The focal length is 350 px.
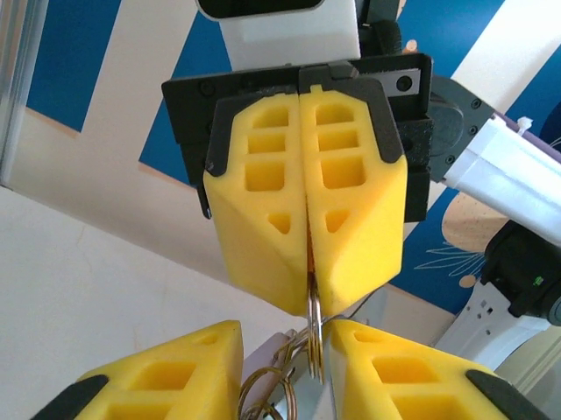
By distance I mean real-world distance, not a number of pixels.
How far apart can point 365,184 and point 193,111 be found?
78 millimetres

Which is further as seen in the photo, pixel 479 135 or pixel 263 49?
pixel 479 135

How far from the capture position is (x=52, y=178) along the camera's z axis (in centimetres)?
65.7

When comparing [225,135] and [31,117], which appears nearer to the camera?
[225,135]

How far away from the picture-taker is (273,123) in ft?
0.337

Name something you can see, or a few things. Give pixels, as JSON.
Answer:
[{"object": "thin silvery split ring", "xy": [312, 337]}]

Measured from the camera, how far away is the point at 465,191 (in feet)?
0.829

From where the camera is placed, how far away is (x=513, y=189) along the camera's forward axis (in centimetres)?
25.9

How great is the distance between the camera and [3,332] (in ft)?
1.329

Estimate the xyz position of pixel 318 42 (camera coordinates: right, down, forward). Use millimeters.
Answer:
(14, -64, 130)

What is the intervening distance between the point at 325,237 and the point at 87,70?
2.148 ft

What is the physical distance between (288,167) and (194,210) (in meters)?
0.626

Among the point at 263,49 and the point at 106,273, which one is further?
the point at 106,273

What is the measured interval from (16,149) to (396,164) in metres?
0.763

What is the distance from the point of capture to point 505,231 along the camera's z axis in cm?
37.4

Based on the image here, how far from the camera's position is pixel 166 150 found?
0.642 metres

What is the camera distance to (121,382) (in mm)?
62

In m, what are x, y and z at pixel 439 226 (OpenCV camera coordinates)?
(0.322, 0.034, 0.698)
